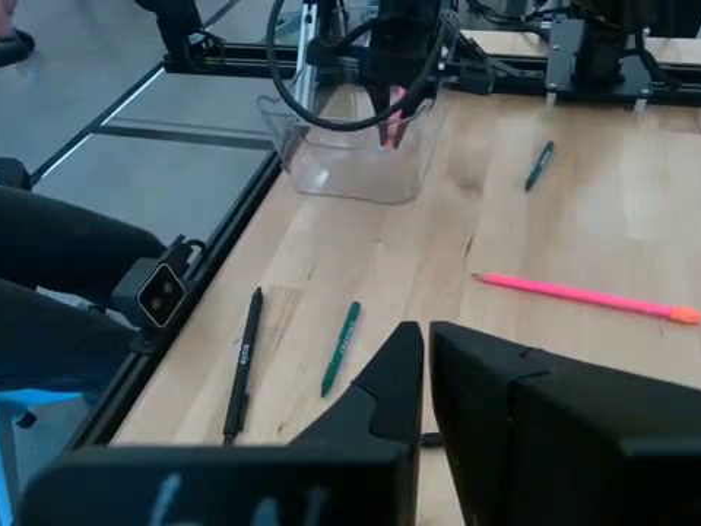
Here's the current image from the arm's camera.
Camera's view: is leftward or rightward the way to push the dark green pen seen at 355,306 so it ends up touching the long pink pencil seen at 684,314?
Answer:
Rightward.
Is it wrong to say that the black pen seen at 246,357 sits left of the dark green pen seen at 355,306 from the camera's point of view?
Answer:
No.
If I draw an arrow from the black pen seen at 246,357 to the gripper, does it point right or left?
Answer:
Right.
